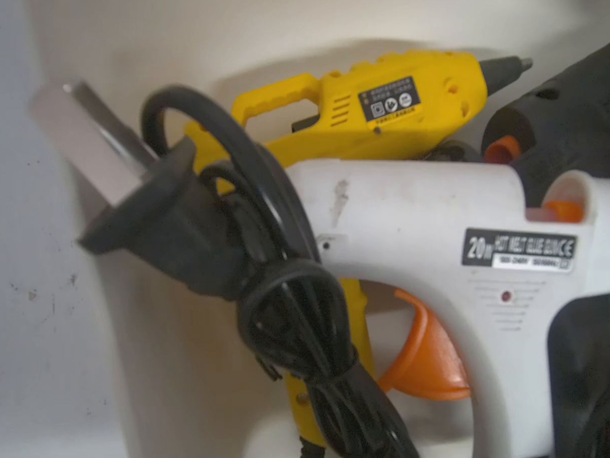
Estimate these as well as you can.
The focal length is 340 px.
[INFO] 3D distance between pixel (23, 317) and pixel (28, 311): 3 millimetres
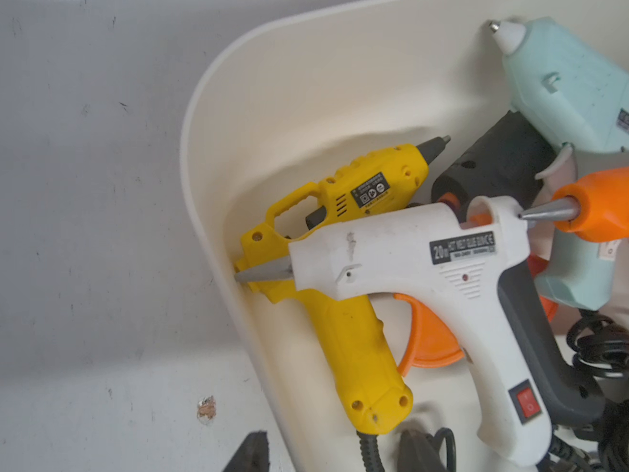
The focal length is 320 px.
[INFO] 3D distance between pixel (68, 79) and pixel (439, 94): 203 millimetres
